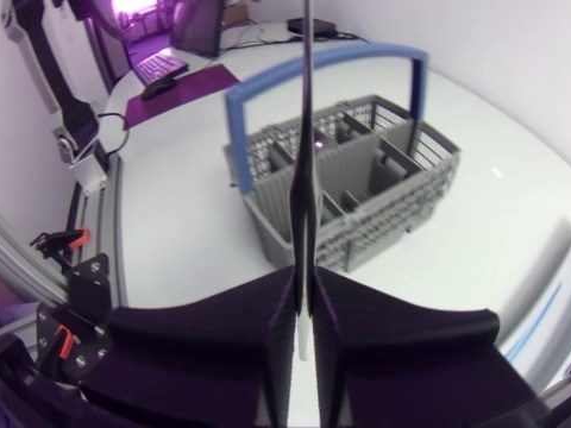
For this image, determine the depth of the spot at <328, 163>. approximately 264 mm
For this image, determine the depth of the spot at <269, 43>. approximately 929 mm
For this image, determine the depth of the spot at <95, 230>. approximately 336 mm
